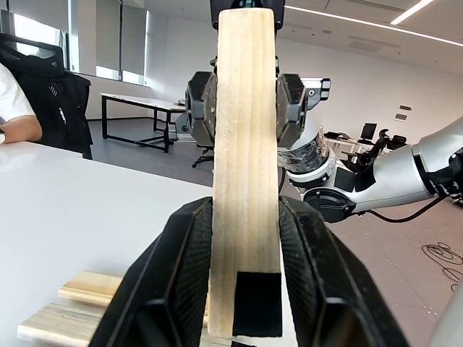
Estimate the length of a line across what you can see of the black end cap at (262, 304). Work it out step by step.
Actual size: about 1.8 cm
Edges: (234, 304), (281, 304)
Size in the image = 281 - 234 = 47 px
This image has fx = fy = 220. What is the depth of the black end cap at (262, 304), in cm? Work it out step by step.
Depth = focal length * actual size / size in the image = 220 * 1.8 / 47 = 8.4 cm
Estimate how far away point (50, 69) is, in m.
1.003
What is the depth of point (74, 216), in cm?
42.1
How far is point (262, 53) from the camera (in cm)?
11.7
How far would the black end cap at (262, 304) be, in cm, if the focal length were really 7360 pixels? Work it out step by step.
Depth = focal length * actual size / size in the image = 7360 * 1.8 / 47 = 281.9 cm
